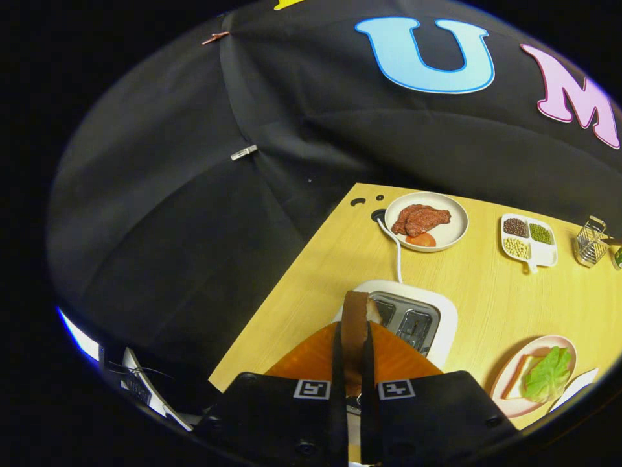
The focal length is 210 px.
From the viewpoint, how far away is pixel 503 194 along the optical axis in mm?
401

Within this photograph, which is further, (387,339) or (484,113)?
(484,113)

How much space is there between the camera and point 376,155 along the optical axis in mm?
581

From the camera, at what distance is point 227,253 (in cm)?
70.0

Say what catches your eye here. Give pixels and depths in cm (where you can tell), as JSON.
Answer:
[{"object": "pink plate", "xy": [510, 405]}, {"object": "white toaster", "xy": [449, 314], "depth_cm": 15.2}, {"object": "bread slice", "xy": [517, 376]}, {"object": "leafy greens", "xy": [546, 375]}, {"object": "wire holder", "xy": [589, 243]}, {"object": "wooden table", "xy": [481, 292], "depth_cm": 28.0}]

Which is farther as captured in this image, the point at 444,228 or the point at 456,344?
the point at 444,228

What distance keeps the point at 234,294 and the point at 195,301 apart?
161 mm

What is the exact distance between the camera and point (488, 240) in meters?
0.349

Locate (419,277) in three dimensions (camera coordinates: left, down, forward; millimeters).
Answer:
(-204, 98, 359)

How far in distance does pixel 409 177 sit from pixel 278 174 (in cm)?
46.5

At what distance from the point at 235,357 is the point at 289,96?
79.9 cm

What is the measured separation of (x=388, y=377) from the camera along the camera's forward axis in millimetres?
69

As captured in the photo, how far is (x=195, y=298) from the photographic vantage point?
619 mm

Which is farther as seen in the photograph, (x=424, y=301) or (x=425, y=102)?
(x=425, y=102)

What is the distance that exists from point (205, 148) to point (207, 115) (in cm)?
13.0

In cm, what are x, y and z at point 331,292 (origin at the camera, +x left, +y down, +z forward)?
(-3.7, 13.5, 40.8)

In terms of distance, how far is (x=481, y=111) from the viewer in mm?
287

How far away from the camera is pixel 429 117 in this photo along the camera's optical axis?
0.392 meters
